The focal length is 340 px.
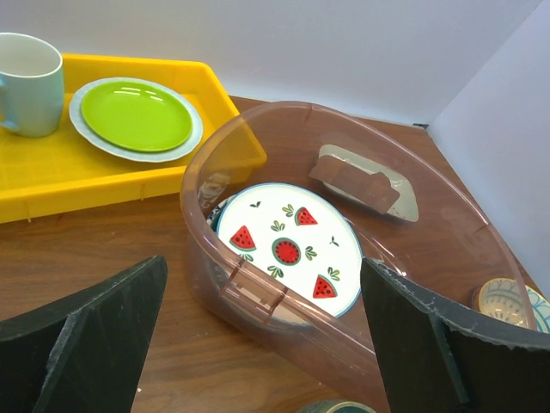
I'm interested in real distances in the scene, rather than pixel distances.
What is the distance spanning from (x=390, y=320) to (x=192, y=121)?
1.592ft

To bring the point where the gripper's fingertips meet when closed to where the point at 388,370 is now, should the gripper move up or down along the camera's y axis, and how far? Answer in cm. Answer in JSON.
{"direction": "down", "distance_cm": 2.9}

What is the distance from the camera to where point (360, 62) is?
0.74 meters

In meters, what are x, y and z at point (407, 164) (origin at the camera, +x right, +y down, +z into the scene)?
(0.190, -0.067, 0.500)

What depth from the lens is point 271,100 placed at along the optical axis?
741 millimetres

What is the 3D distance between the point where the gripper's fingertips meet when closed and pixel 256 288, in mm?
124

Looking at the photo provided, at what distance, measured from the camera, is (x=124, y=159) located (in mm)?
471

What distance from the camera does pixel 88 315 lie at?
0.09 meters

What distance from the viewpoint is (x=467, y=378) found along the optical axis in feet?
0.21

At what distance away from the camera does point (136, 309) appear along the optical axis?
0.12 metres

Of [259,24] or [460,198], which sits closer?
[460,198]

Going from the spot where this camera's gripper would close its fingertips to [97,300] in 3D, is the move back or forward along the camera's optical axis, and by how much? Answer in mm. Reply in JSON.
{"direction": "back", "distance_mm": 56}

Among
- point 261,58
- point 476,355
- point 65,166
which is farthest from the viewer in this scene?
point 261,58

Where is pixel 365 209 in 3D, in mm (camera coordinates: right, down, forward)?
(145, 0, 572)

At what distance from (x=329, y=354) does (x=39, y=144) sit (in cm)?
44.4

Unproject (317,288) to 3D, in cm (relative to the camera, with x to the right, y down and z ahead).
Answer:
(4.7, 10.1, 42.7)

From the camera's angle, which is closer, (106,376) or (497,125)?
(106,376)

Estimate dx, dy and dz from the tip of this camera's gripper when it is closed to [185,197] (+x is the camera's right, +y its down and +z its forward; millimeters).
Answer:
(-74, -35, 142)

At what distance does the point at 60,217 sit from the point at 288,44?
0.51 meters

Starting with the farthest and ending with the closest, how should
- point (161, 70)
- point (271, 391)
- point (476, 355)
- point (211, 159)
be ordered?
point (161, 70), point (271, 391), point (211, 159), point (476, 355)

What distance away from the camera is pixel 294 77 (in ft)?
2.37

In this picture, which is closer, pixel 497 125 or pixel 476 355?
pixel 476 355

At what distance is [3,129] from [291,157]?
38.7cm

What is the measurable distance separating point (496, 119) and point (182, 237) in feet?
2.73

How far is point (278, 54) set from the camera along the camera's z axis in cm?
66.9

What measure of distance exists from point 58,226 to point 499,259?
1.824ft

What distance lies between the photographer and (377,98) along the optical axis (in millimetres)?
850
